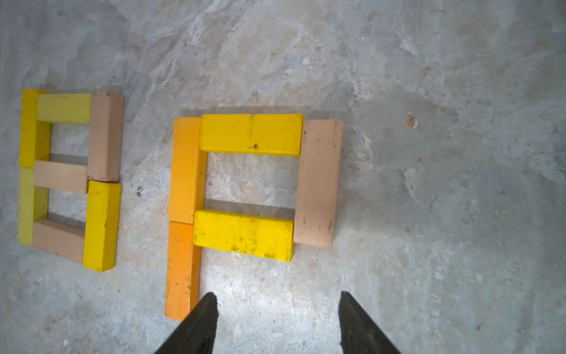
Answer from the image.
In the pointing direction, the distance still to close between the jaws and the orange block seen at x=183, y=262 is eight centimetres.
In the pointing direction, the distance still to close between the jaws and the small yellow wooden building block seen at x=103, y=204 is twelve centimetres.
In the left-right direction, the small yellow wooden building block seen at x=103, y=204 is displaced from the claw by nineteen centimetres to the left.
